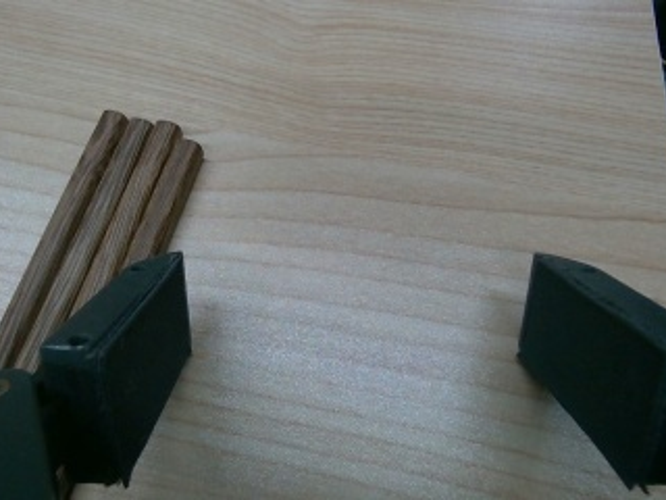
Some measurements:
Answer this for the image: the spot at (450, 459) closer to the camera than the spot at (404, 140)? (Y/N)
=> Y
Seen from the camera, which is farther off, the spot at (177, 290) or the spot at (205, 305)? Answer in a sentence.
=> The spot at (205, 305), it's more distant.
Estimate depth: the spot at (390, 415). Tell me briefly.
=> About 9.8 centimeters from the camera.
Work out how far the spot at (529, 205) is from the camera's viewpoint. Answer in a sentence.
=> Its depth is about 12.1 centimeters.
Estimate how far from the lens the spot at (533, 340) is. Tell me briefly.
=> 9.1 centimeters.
